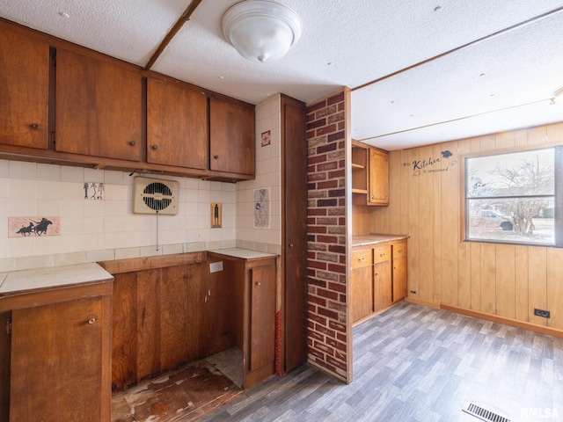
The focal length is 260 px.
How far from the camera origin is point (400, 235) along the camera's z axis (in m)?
3.94

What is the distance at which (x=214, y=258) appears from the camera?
2.36 m

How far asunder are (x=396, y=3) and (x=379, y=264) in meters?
2.83

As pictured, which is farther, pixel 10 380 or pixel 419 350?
pixel 419 350

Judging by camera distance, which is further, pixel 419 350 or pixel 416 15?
pixel 419 350

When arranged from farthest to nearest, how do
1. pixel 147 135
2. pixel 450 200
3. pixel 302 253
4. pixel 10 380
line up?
pixel 450 200
pixel 302 253
pixel 147 135
pixel 10 380

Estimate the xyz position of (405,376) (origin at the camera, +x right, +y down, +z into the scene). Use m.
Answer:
(1.01, 1.36, 2.09)

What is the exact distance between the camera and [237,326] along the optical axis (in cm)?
256

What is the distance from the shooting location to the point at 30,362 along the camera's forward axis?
1.20 meters

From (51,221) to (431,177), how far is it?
416cm

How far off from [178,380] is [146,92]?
2185 millimetres

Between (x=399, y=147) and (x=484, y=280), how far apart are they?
208 cm

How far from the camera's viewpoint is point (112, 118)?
1.64 m

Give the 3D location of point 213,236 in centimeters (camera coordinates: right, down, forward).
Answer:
(-64, 24, 241)

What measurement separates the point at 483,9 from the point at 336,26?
27.4 inches

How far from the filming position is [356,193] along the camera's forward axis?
12.4ft

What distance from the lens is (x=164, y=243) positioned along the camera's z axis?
212cm

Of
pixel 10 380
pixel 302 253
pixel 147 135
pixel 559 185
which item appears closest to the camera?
pixel 10 380

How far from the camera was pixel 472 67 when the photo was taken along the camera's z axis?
1.75 meters

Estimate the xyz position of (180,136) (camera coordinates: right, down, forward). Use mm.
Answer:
(-758, -559, 1927)

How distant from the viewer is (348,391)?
192 cm

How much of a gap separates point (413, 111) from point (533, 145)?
5.41 feet

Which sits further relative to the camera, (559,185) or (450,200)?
(450,200)
